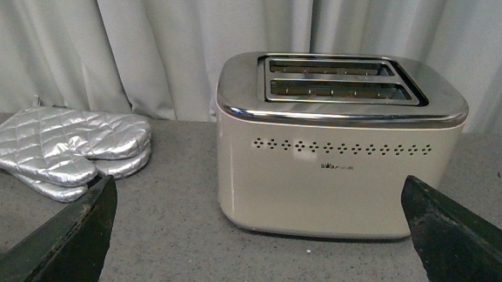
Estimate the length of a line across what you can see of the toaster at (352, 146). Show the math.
Actual size ≈ 23.1 cm
Edges: (217, 142), (452, 150)
Size in pixels = √((452 − 217)² + (150 − 142)²) = 235 px
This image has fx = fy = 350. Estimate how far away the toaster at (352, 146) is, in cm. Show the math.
Distance from the camera = focal length × actual size ÷ size in pixels = 350 × 23.1 ÷ 235 = 34.4 cm
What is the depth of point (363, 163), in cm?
33.8
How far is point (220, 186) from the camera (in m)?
0.408
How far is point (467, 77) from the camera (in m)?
0.566
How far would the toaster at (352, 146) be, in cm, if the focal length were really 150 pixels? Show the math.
Distance from the camera = focal length × actual size ÷ size in pixels = 150 × 23.1 ÷ 235 = 14.7 cm
